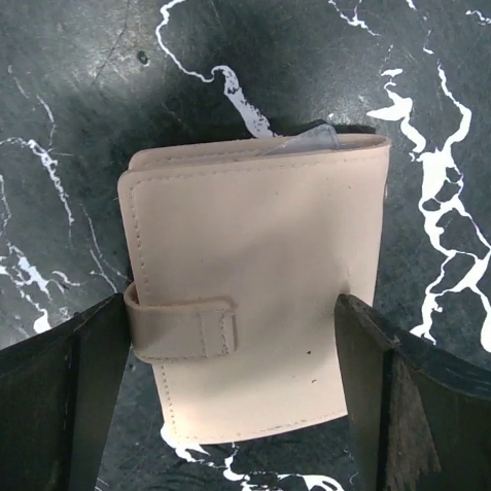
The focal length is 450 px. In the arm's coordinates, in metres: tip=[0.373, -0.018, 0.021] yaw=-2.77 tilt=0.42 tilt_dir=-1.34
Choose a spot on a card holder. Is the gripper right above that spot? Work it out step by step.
Card holder: at (259, 247)
Where the gripper would land: (230, 304)
Gap right in the picture: about 0.009 m
Gap up in the picture: about 0.025 m
Picture right, in the arm's axes = (cos(yaw), sin(yaw)) = (cos(-2.77), sin(-2.77)) = (-0.932, -0.363)
Picture up, in the arm's axes = (-sin(yaw), cos(yaw)) = (0.363, -0.932)
Move = gap right * picture right + gap up * picture up = 0.009 * (-0.932, -0.363) + 0.025 * (0.363, -0.932) = (0.001, -0.027) m
Goal = tip + move = (0.373, -0.018) + (0.001, -0.027) = (0.374, -0.045) m
Distance to move = sqrt(0.001^2 + (-0.027)^2) = 0.027 m
Lined up (within 0.02 m)? 0.027 >= 0.02, so no
